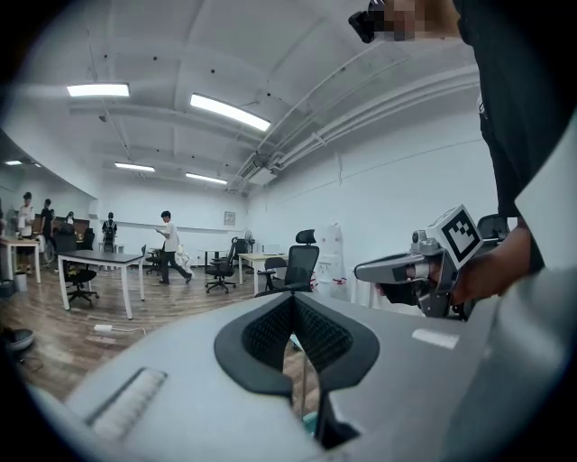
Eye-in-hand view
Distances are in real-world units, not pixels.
<question>Please estimate how far pixel (335,232) lies from pixel (224,297).</question>
<answer>Looks like 7.4 feet.</answer>
<question>I want the one farther from the camera, pixel (186,220) or pixel (363,119).</question>
<answer>The more distant is pixel (186,220).</answer>
<question>I'm wondering how far pixel (186,220) is from pixel (182,195).</question>
<answer>Around 3.0 feet.</answer>
